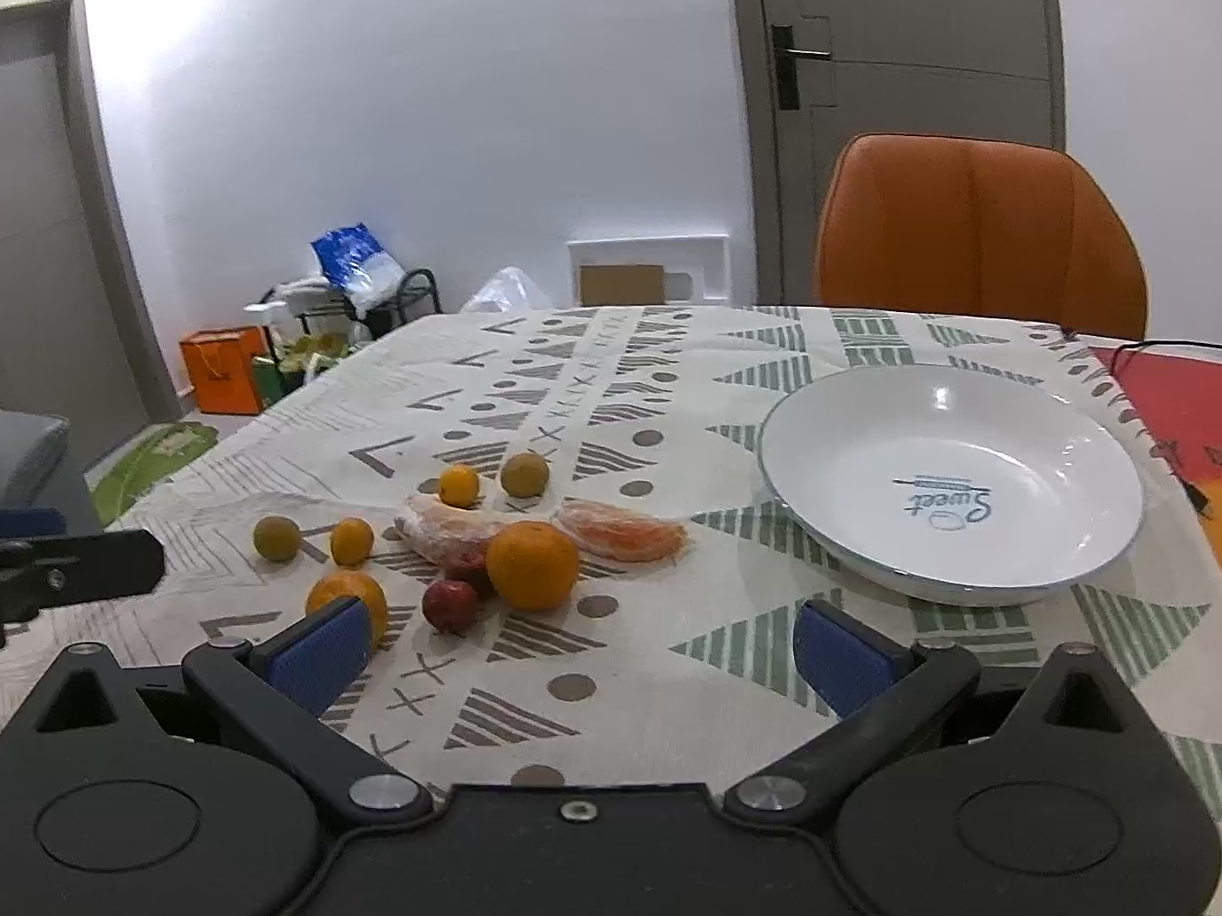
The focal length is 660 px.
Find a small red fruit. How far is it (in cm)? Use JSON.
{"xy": [450, 604], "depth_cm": 27.4}
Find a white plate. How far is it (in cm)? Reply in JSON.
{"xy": [970, 488], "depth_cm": 30.7}
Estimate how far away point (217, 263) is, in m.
2.278
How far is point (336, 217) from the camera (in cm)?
202.7
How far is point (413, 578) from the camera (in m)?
0.318
